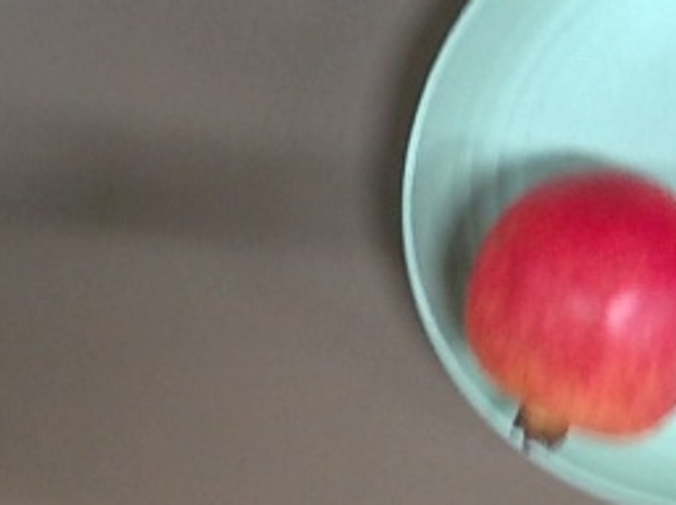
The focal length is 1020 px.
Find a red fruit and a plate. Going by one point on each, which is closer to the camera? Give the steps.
Red fruit: pixel (603, 288), depth ~ 27.5 cm
Plate: pixel (674, 30), depth ~ 30.7 cm
Comparison: 27.5 < 30.7
Answer: red fruit
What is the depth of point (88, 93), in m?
0.349
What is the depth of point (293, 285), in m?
0.362
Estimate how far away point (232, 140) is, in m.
0.347
